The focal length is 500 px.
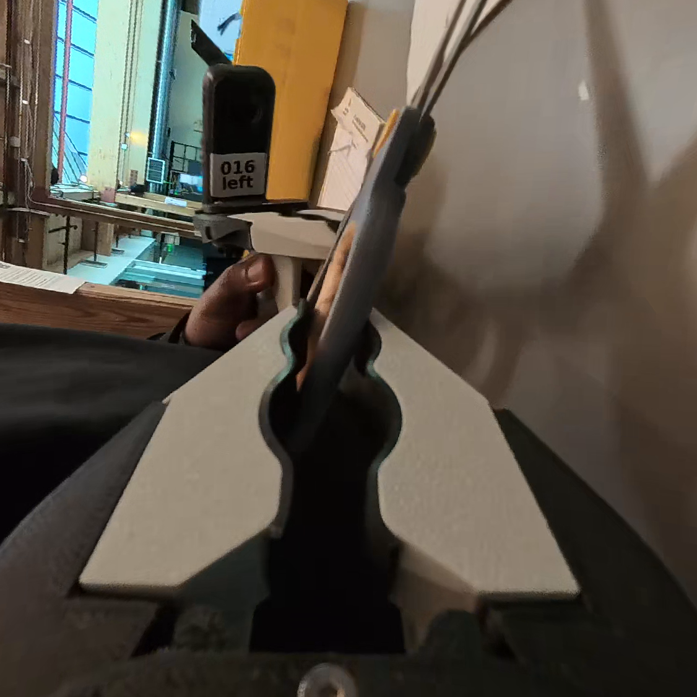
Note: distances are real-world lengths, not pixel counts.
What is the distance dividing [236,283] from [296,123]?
0.313 meters

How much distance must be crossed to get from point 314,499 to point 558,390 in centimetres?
13.6

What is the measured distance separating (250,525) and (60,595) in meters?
0.025

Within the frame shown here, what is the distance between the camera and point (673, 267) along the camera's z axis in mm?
130

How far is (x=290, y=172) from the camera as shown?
0.552 meters

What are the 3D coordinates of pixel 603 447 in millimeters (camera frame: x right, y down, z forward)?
(70, 28, 142)

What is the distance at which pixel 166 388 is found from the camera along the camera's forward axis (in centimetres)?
28.9

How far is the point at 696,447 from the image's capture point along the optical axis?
0.117 metres

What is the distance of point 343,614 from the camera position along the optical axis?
0.703 ft

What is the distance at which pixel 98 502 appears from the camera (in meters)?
0.073

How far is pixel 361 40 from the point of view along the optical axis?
17.82 inches

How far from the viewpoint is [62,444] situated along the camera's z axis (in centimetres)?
23.1

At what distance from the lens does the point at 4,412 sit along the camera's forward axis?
0.764ft

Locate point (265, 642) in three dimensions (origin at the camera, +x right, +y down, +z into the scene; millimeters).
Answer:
(-35, 118, 198)

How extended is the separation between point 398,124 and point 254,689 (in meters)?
0.126

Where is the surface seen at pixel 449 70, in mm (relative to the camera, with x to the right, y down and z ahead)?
(50, -142, 260)

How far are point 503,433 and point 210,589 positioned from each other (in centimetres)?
5.4
